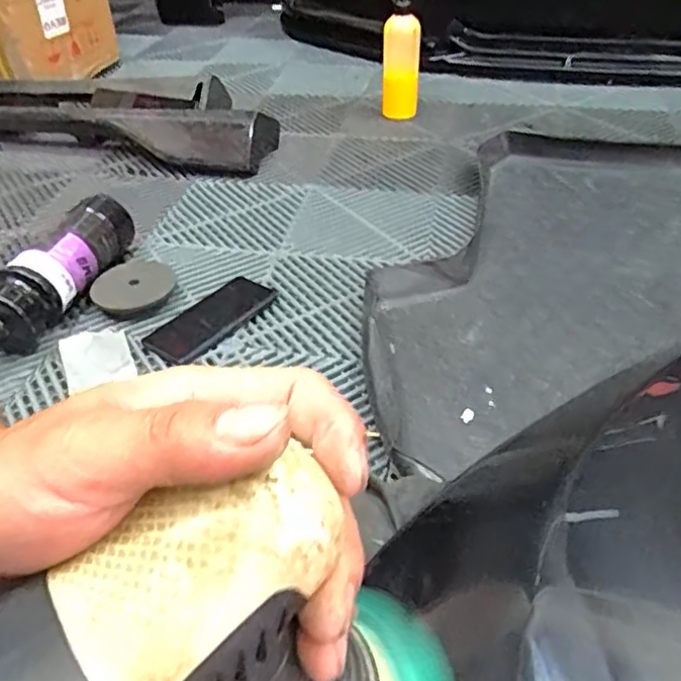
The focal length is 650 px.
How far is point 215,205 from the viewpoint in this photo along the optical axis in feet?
3.273

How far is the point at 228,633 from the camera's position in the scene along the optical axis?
0.502ft

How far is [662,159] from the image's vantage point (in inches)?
39.36

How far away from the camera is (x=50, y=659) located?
152 millimetres

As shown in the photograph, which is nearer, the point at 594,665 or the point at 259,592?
the point at 259,592

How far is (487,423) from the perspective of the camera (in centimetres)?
61.3

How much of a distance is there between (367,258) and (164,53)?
1158 millimetres

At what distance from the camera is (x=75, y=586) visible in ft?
0.554

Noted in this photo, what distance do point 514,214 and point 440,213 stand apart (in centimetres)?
10.5

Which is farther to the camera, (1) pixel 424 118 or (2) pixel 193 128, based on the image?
(1) pixel 424 118

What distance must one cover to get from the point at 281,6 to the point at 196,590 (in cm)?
184.3

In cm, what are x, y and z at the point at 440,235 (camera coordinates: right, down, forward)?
(13.5, -14.2, 88.1)

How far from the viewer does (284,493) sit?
0.532ft

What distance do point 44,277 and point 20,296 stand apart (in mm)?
44

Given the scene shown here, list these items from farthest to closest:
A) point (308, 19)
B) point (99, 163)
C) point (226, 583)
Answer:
point (308, 19)
point (99, 163)
point (226, 583)

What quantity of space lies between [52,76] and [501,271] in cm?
98.2

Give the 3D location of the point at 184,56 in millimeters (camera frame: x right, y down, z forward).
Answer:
(-399, -727, 1658)

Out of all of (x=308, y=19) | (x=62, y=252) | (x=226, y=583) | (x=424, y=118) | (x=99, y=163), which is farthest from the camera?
(x=308, y=19)

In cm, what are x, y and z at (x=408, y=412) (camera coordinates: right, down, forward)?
(6.7, 7.1, 63.3)

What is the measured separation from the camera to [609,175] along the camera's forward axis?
98.4cm

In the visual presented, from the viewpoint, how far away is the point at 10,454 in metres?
0.173

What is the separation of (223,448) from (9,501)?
6.1 centimetres

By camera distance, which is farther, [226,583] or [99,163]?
[99,163]
